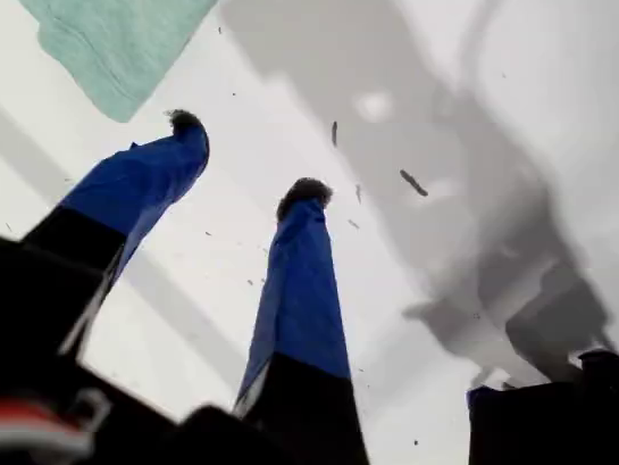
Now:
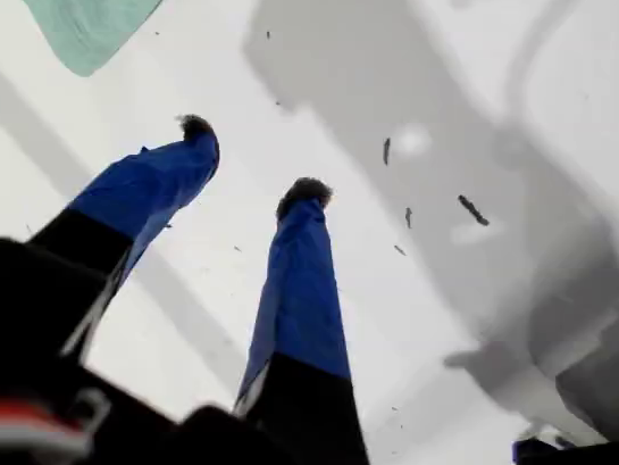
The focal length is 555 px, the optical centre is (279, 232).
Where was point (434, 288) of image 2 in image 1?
[391, 252]
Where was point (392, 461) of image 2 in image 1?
[367, 419]
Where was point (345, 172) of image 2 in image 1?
[303, 150]
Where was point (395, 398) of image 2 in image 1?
[366, 359]
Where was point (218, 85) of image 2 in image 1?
[180, 77]
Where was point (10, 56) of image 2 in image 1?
out of view
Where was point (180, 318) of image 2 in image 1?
[160, 303]
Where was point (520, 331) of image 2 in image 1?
[470, 285]
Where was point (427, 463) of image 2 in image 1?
[399, 418]
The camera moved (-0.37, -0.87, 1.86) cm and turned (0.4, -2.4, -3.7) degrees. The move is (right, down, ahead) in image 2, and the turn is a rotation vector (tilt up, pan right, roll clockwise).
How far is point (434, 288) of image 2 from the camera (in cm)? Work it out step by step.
Same point in image 1: (391, 252)
Lens distortion: small
Without the rotation = (391, 252) rotated by (-0.4, 2.4, 3.7) degrees = (414, 264)
Shift in y = 264 − 288 = -24 px
Pixels from centre = 264 − 232 = 32 px
Depth = (focal length × move down − pixels from centre × move ahead) ÷ shift = (555 × (-0.87) − 32 × 1.86) ÷ (-24) = (-482.85 − 59.52) ÷ (-24) = -542.37 ÷ (-24) = 22.6 cm
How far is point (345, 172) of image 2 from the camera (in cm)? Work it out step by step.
Same point in image 1: (303, 150)
Lens distortion: small
Without the rotation = (303, 150) rotated by (-0.4, 2.4, 3.7) degrees = (331, 156)
Shift in y = 156 − 172 = -16 px
Pixels from centre = 156 − 232 = -76 px
Depth = (focal length × move down − pixels from centre × move ahead) ÷ shift = (555 × (-0.87) − (-76) × 1.86) ÷ (-16) = (-482.85 − (-141.36)) ÷ (-16) = -341.49 ÷ (-16) = 21.3 cm
